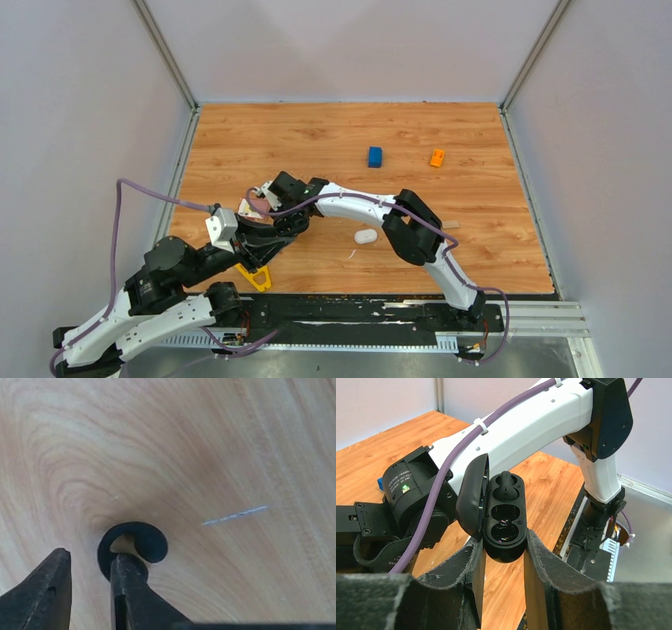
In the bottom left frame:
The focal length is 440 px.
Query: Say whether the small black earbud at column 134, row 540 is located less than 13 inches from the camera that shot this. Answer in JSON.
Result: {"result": true}
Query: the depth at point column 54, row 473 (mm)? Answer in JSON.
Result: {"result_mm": 154}
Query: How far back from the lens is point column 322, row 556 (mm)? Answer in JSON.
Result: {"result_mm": 159}
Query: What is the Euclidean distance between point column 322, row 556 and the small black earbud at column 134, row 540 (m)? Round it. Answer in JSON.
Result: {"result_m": 0.07}
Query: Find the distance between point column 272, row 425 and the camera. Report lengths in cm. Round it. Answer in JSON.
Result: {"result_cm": 14}
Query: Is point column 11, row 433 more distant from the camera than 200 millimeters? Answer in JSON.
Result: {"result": false}
